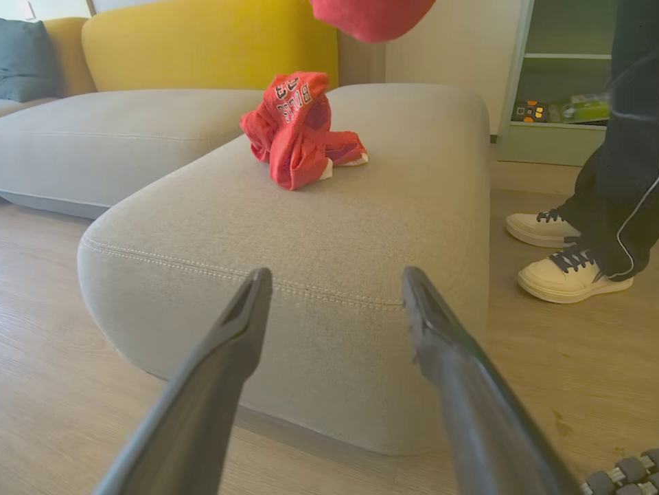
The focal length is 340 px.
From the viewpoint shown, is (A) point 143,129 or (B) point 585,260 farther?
(A) point 143,129

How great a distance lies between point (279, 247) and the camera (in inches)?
14.62

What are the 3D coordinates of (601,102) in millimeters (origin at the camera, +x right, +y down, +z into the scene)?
(1038, -555, 1185)

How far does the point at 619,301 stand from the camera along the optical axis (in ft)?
2.326

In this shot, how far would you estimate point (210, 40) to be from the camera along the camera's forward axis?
1.166 metres

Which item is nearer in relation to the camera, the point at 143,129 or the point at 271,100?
the point at 271,100

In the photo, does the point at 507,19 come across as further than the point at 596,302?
Yes

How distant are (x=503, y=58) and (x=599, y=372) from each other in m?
1.270

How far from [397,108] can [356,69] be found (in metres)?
0.638

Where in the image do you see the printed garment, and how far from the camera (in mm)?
(296, 130), 420 mm

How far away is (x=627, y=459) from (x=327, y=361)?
1.013 feet

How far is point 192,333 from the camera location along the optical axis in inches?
16.52

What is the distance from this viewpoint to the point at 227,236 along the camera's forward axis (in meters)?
0.398

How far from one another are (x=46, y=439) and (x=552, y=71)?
1.775m

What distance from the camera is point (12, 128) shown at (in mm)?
1061

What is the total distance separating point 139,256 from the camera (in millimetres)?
421

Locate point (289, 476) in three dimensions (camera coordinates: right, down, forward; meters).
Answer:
(-0.060, 0.340, 0.504)

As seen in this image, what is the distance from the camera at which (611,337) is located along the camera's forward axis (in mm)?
642
